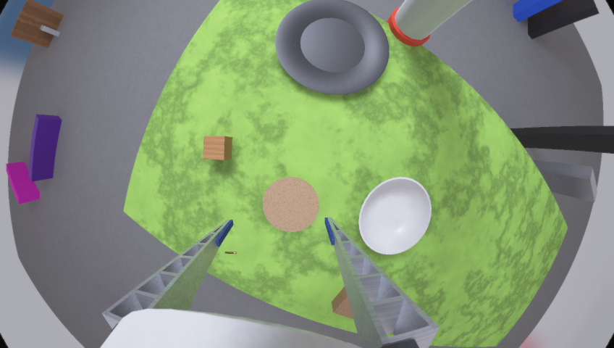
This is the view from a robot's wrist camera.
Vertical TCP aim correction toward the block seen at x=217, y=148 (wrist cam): up
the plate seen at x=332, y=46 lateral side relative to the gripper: right
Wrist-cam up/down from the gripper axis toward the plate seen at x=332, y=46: up
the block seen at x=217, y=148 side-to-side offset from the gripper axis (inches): 4.4 left
